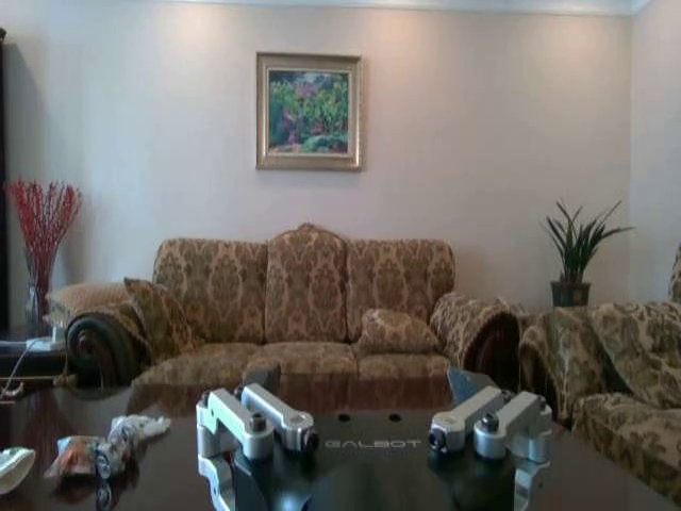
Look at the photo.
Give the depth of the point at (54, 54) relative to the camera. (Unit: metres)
2.46 m.
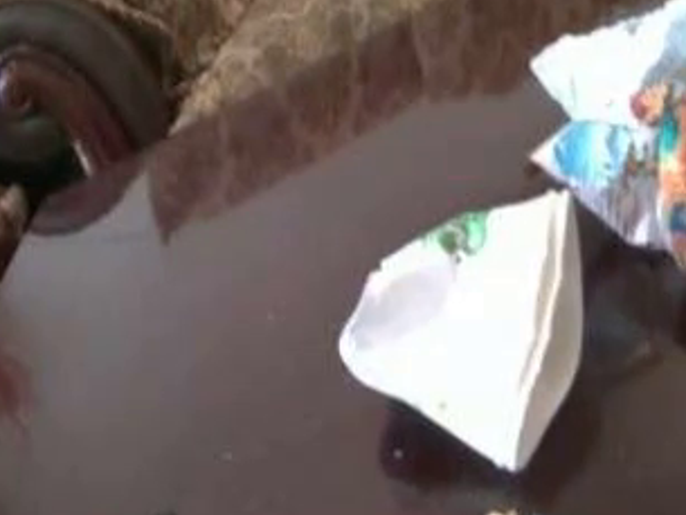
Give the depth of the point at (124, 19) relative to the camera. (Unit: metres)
1.21 m.
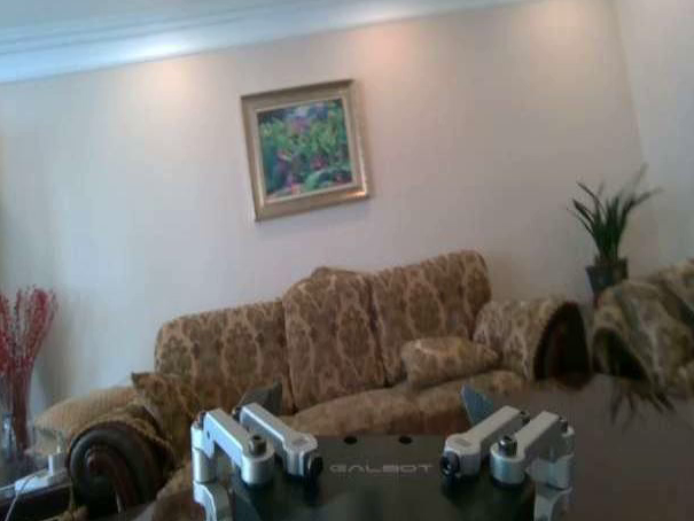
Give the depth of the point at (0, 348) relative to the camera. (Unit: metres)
2.03 m.
